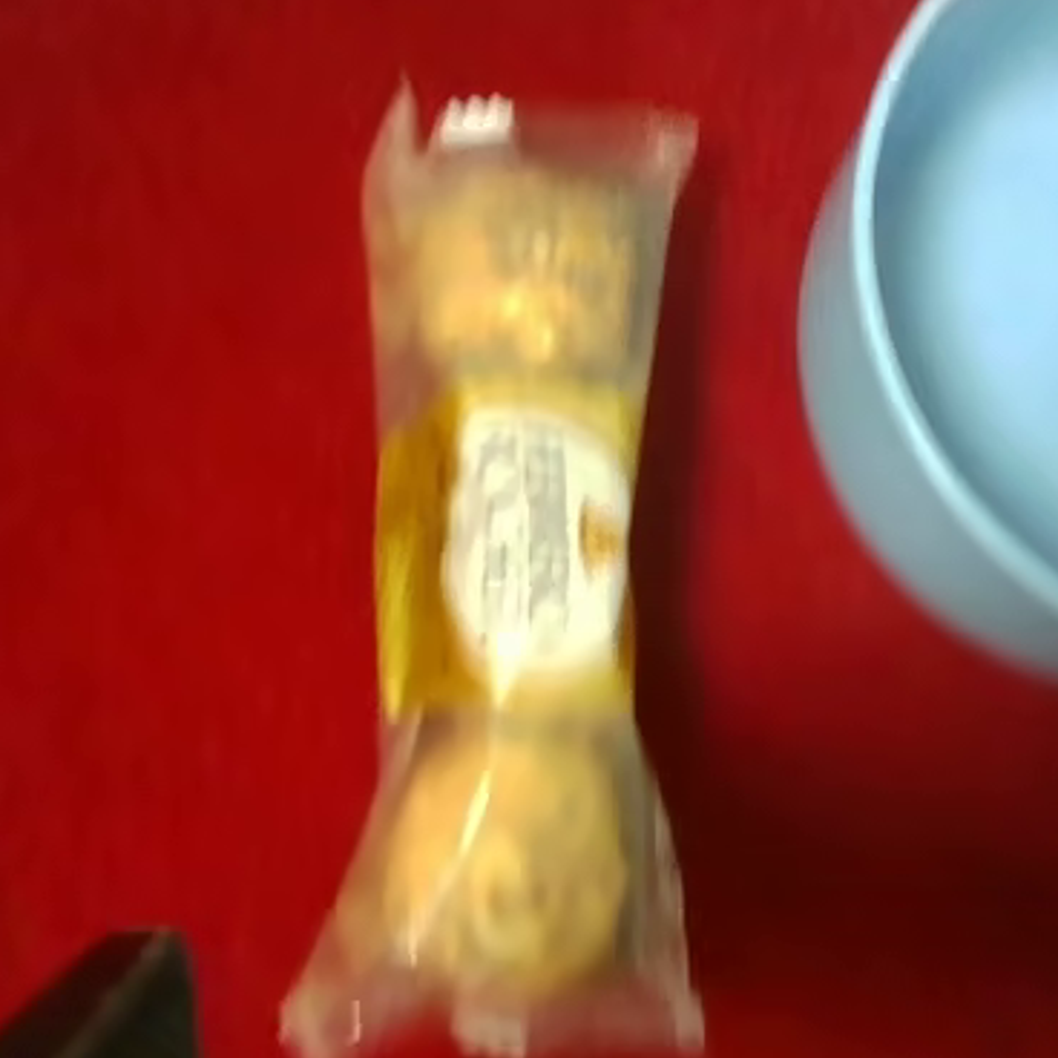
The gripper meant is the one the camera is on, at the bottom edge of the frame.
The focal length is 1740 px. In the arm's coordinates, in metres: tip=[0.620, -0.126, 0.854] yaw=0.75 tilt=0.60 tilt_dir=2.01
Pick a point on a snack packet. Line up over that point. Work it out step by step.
Snack packet: pixel (507, 915)
Spot straight below the gripper: (496, 963)
Gap right in the image ≈ 0.001 m
Gap up in the image ≈ 0.006 m
Image right, in the arm's axes = (cos(yaw), sin(yaw)) = (cos(0.75), sin(0.75)) = (0.732, 0.682)
Image up, in the arm's axes = (-sin(yaw), cos(yaw)) = (-0.682, 0.732)
Move = gap right × image right + gap up × image up = 0.001 × (0.732, 0.682) + 0.006 × (-0.682, 0.732) = (-0.003, 0.005) m
Target = tip + move = (0.620, -0.126) + (-0.003, 0.005) = (0.617, -0.121) m
Length of the move = √((-0.003)² + 0.005²) = 0.006 m
Lined up already (within 0.02 m)? 0.006 < 0.02, so yes
